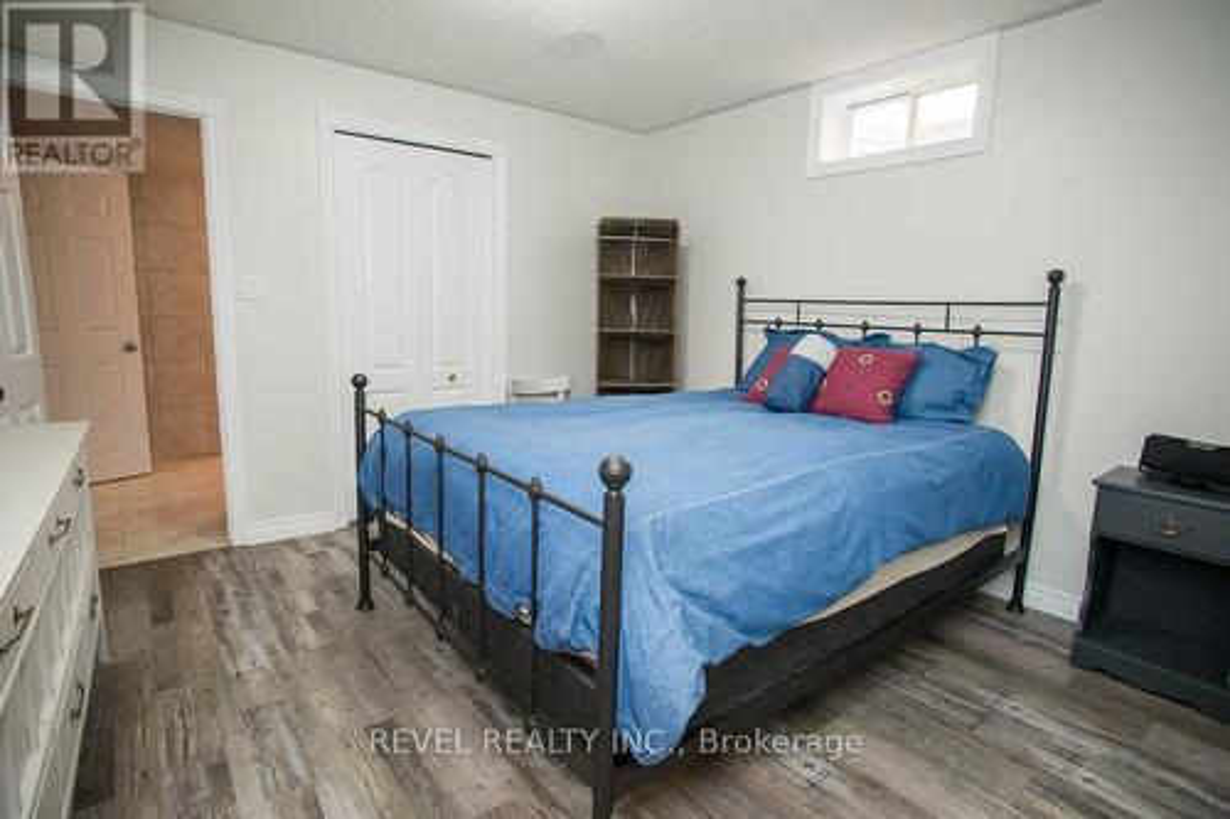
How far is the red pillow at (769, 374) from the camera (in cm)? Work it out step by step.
Endpoints: (783, 346), (751, 402)
True size ≈ 32.2 cm
Apparent size = √((783 - 751)² + (402 - 346)²) = 64 px
Focal length ≈ 660 px
Depth = focal length × true size / apparent size = 660 × 32.2 / 64 = 332.1 cm
